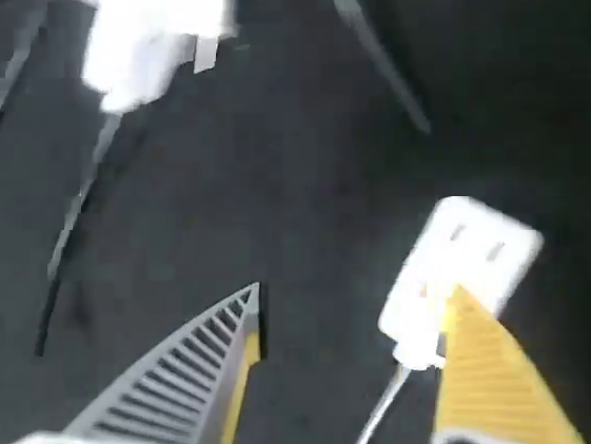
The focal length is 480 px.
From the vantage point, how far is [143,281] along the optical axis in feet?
0.71

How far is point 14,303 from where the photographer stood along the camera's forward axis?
0.822ft

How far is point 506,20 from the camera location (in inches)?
6.00

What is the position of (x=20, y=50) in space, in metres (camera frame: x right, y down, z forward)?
(-0.138, -0.086, 0.239)

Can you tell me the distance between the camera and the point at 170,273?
20.9 cm

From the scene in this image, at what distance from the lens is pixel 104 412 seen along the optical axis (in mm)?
82

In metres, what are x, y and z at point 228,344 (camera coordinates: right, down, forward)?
(-0.015, 0.027, 0.105)

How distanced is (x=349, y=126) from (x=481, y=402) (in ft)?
0.36

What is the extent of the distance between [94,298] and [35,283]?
40 mm

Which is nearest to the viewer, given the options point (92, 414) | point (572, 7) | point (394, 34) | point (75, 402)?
point (92, 414)

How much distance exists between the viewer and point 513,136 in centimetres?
15.3

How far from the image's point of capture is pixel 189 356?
0.10m

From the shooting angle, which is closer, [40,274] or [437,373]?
[437,373]

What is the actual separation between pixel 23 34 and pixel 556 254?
25.5 centimetres

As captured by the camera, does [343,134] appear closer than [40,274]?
Yes

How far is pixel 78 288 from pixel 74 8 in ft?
0.43

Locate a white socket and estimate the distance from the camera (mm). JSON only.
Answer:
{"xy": [469, 253], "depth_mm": 157}

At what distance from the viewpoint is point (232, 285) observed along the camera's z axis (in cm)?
19.7
